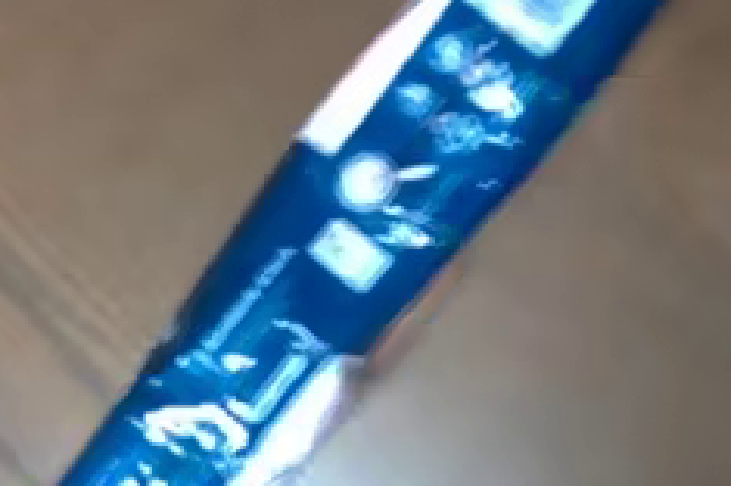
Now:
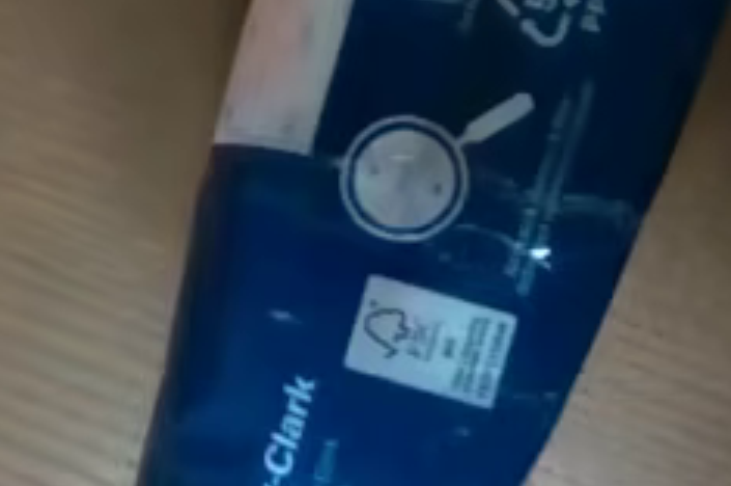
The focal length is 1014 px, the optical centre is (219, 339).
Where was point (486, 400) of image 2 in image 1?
[364, 289]
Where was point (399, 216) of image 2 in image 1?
[357, 197]
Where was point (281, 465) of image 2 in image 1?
[265, 280]
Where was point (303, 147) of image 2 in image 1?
[330, 153]
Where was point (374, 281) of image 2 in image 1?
[337, 221]
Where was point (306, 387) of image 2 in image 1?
[288, 252]
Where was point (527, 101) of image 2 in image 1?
[433, 169]
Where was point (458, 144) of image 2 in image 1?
[395, 177]
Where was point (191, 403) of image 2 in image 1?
[238, 243]
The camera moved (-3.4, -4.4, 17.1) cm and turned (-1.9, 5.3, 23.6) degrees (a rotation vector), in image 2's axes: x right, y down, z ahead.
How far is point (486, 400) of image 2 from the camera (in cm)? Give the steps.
In image 1: (364, 289)
Lens distortion: small
Corrected for the turn = (364, 289) rotated by (1.9, -5.3, -23.6) degrees = (233, 222)
Parallax in x = 233 - 486 = -253 px
Pixels from centre = 233 - 219 = 14 px
Depth = (focal length · move right - pixels from centre · move ahead) / parallax = (1014 · (-3.4) - 14 · 17.1) / (-253) = (-3447.6 - 239.4) / (-253) = -3687 / (-253) = 14.6 cm
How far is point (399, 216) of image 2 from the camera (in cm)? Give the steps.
In image 1: (357, 197)
Lens distortion: small
Corrected for the turn = (357, 197) rotated by (1.9, -5.3, -23.6) degrees = (190, 140)
Parallax in x = 190 - 399 = -209 px
Pixels from centre = 190 - 219 = -29 px
Depth = (focal length · move right - pixels from centre · move ahead) / parallax = (1014 · (-3.4) - (-29) · 17.1) / (-209) = (-3447.6 - (-495.9)) / (-209) = -2951.7 / (-209) = 14.1 cm
